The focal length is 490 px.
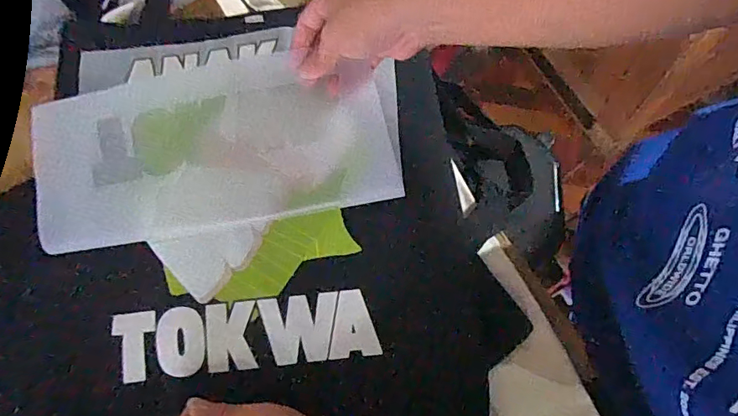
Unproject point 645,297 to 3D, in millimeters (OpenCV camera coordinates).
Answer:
(179, 58, 319)

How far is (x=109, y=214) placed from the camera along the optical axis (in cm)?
44.2

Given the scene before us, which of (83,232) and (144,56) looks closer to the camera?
(83,232)

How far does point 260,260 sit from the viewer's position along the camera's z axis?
0.442 meters

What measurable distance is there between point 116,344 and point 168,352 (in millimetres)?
44

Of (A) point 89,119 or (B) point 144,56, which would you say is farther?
(B) point 144,56

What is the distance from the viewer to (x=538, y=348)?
1.398 feet

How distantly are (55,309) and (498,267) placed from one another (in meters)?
0.384

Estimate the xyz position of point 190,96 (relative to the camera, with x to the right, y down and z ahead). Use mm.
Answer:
(-165, -104, 457)

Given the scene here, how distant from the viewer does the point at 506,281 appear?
439 mm

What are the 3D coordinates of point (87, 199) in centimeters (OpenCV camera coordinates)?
(-25.3, -0.8, 44.2)

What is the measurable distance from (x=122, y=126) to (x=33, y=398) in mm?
238

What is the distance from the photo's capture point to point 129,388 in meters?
0.414

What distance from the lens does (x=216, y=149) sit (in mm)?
458

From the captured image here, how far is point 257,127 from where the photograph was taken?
0.460 metres

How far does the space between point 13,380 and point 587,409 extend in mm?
469

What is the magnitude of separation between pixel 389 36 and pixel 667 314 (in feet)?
0.926

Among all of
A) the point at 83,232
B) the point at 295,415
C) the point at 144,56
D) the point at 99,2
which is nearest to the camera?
the point at 295,415

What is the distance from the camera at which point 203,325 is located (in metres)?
0.430

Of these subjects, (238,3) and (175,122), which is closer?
(175,122)

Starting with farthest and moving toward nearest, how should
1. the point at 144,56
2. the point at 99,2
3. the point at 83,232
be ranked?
1. the point at 99,2
2. the point at 144,56
3. the point at 83,232

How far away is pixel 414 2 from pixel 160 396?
0.383m

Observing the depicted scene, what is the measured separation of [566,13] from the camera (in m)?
0.353
